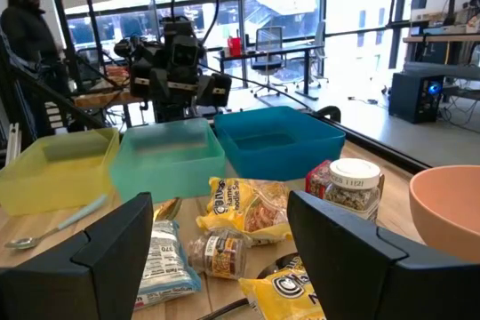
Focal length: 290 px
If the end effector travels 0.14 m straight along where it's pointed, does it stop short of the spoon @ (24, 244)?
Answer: Yes.
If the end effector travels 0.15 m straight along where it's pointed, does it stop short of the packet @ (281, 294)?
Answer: No.
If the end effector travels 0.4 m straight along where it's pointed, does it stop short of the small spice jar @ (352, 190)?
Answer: No.
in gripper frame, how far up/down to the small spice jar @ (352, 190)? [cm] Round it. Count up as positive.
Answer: -7
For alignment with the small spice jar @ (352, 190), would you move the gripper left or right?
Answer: right
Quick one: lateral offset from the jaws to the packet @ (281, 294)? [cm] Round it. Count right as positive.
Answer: +5
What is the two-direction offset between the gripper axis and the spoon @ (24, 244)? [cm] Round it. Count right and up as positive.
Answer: -25, -19
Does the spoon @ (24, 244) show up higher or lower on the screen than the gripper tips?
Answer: Lower.
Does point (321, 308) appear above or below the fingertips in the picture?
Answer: Below.
